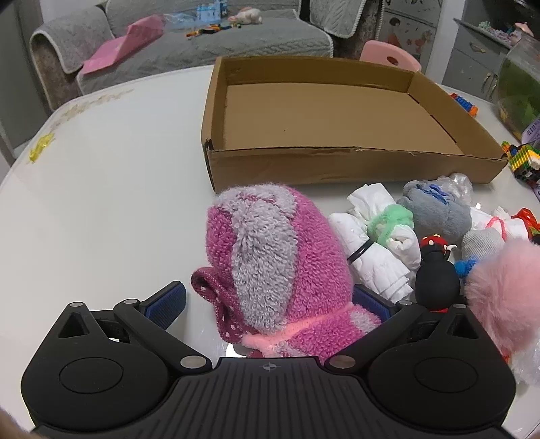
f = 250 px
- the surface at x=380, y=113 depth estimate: 280 millimeters
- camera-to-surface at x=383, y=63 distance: 653 millimeters
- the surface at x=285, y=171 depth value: 172 millimeters
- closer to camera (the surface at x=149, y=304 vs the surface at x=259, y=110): The surface at x=149, y=304
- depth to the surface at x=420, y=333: 71 millimeters
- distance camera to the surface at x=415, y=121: 279 millimeters
